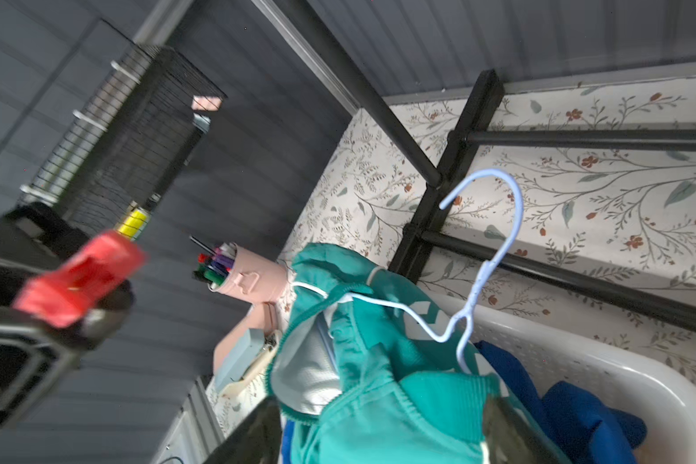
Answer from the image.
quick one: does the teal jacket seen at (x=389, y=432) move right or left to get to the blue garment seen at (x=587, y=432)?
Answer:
right
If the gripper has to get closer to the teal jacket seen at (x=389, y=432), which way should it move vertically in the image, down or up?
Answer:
down
